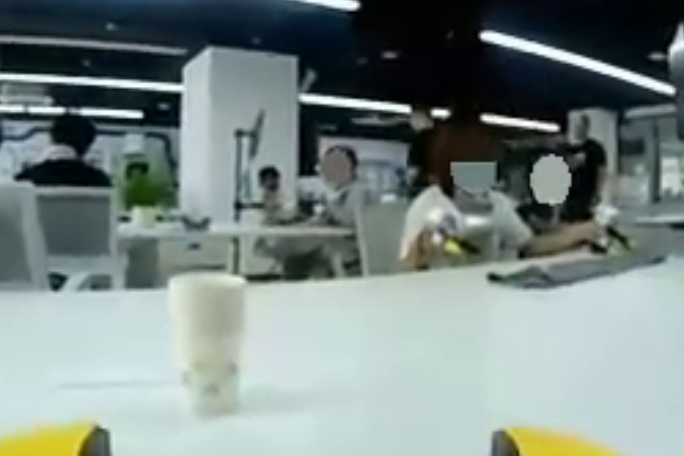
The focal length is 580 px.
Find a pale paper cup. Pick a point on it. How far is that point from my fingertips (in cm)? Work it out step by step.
Where the fingertips would meet: at (304, 396), depth ~ 12.4 cm
Pale paper cup: at (207, 342), depth ~ 52.3 cm
Forward = object depth - fingertip depth = 52.3 - 12.4 = 39.9 cm
Right of the fingertips ~ -9.9 cm
Down from the fingertips ~ 10.8 cm
Total distance = sqrt(forward**2 + right**2 + down**2) = sqrt(39.9**2 + (-9.9)**2 + 10.8**2) = 42.5 cm
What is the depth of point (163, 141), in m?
5.461
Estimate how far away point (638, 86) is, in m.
4.854
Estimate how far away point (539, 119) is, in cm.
516.6
